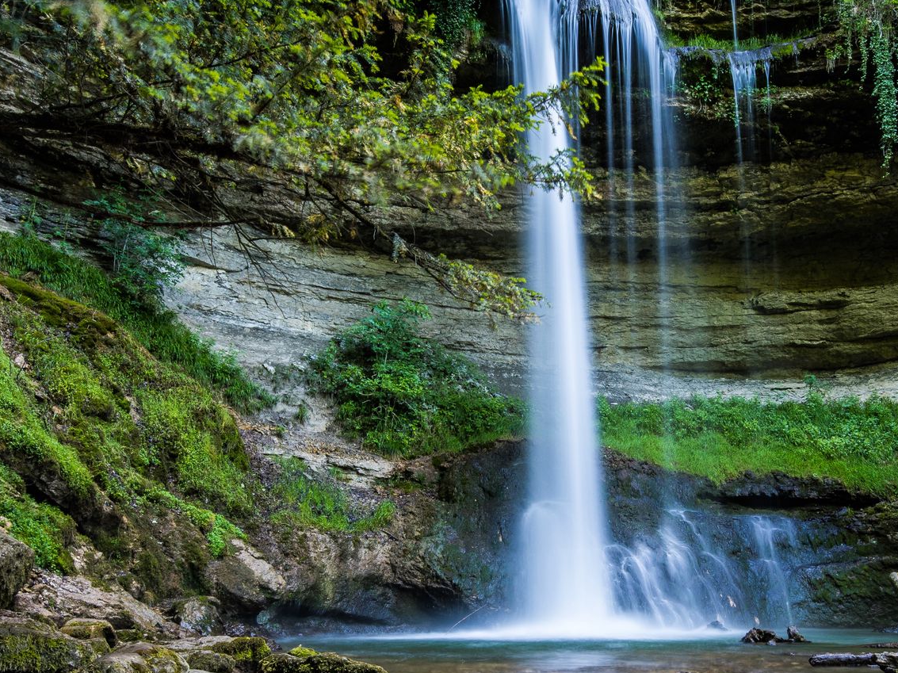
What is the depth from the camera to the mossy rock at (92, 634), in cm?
411.7
